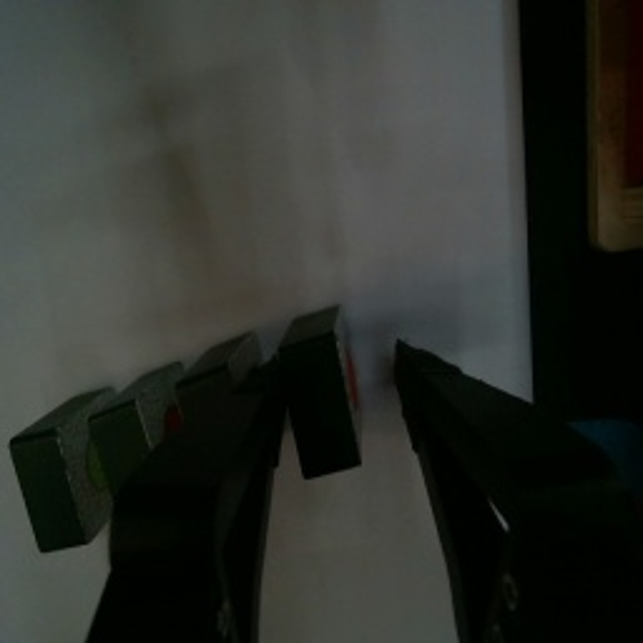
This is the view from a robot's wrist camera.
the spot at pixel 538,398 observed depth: 14.8 centimeters
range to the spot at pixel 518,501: 7.1 centimeters
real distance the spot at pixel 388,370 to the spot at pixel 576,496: 8.6 centimeters
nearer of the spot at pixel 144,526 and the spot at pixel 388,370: The spot at pixel 144,526
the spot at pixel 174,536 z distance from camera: 7.0 centimeters
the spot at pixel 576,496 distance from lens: 7.1 centimeters
